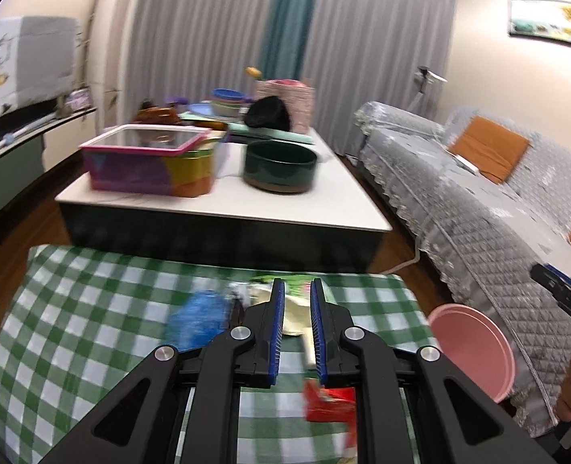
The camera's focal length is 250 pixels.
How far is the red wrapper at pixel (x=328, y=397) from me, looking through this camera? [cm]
20 centimeters

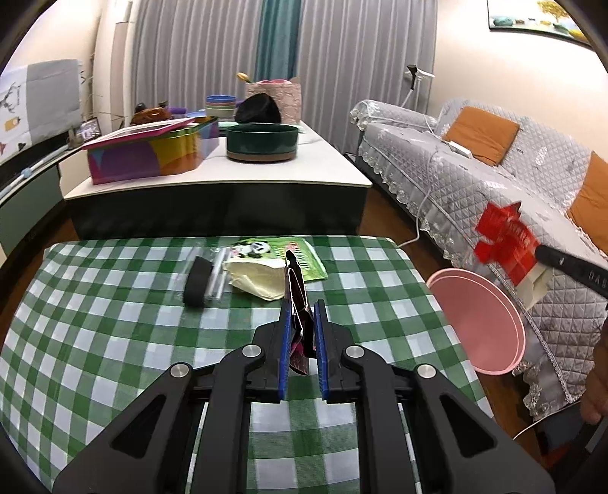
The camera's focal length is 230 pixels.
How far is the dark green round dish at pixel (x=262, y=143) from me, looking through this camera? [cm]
37 centimeters

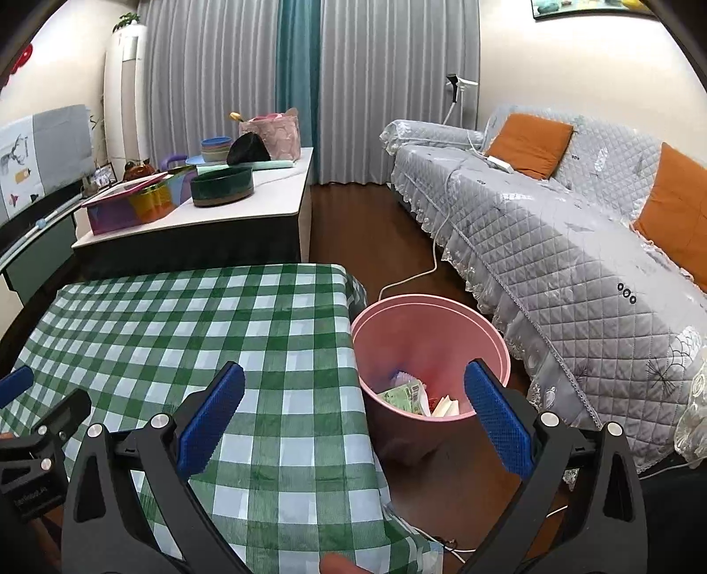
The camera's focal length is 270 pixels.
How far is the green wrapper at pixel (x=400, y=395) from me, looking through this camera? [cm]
44 centimeters

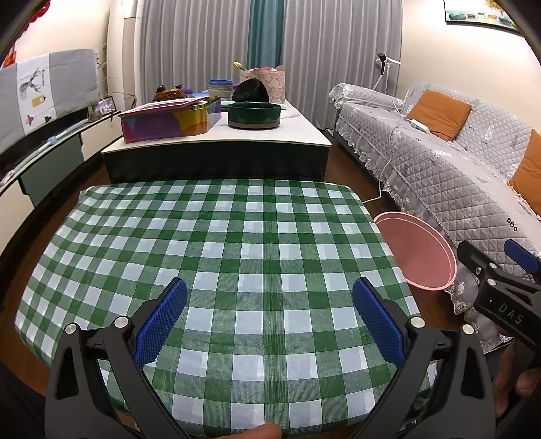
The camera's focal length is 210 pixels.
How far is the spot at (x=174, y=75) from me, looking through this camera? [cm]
164 centimeters

